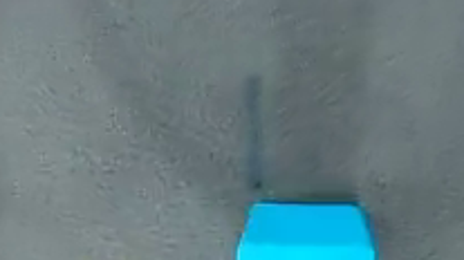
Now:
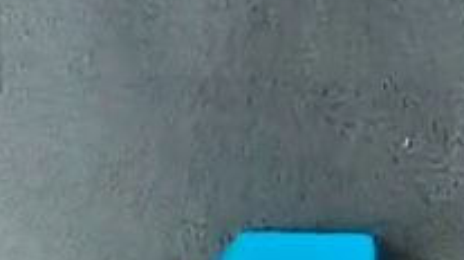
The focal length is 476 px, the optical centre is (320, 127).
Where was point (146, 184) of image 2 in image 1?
[218, 24]
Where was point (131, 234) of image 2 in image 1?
[198, 74]
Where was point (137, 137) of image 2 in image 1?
out of view
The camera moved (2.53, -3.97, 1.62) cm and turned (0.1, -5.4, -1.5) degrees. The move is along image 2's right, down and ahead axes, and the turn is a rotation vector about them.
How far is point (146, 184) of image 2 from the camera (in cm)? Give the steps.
Same point in image 1: (218, 24)
Lens distortion: too large to triangulate
Depth ≈ 10.2 cm
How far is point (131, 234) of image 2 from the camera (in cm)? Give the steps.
Same point in image 1: (198, 74)
Lens distortion: too large to triangulate
Depth ≈ 10.5 cm
